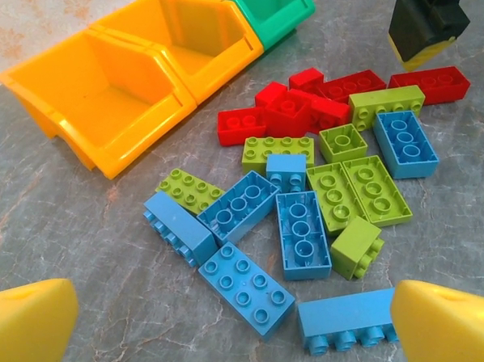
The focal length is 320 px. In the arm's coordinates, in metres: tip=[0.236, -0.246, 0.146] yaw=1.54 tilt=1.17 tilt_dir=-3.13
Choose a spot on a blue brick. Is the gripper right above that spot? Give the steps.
Blue brick: pixel (245, 288)
Where the gripper would land: below the picture
Offset right in the picture ≈ -0.008 m
Offset up in the picture ≈ 0.049 m
Picture right, in the arm's axes = (cos(yaw), sin(yaw)) = (cos(1.54), sin(1.54)) = (0.031, 1.000)
Picture up, in the arm's axes = (-sin(yaw), cos(yaw)) = (-1.000, 0.031)
Move = offset right · picture right + offset up · picture up = -0.008 · (0.031, 1.000) + 0.049 · (-1.000, 0.031) = (-0.049, -0.006) m
Goal = tip + move = (0.236, -0.246) + (-0.049, -0.006) = (0.187, -0.252) m
Length of the move = √((-0.049)² + (-0.006)²) = 0.049 m
Lined up (within 0.02 m)? 0.049 ≥ 0.02, so no
